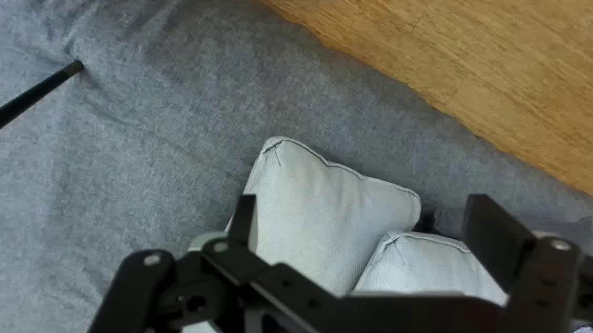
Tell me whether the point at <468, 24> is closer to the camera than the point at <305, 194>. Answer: No
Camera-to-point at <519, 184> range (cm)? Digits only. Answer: 95.3
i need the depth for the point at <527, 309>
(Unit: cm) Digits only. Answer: 8.4
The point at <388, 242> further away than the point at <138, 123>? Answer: No
